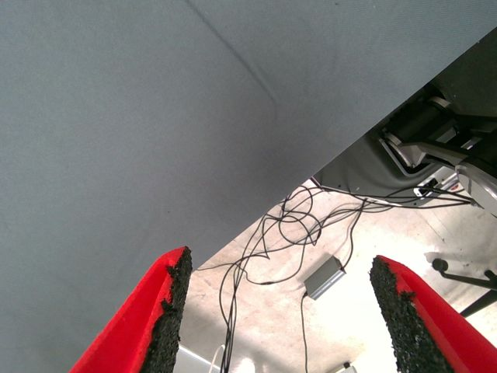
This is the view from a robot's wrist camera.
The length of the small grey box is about 0.22 m.
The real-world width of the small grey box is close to 0.10 m.
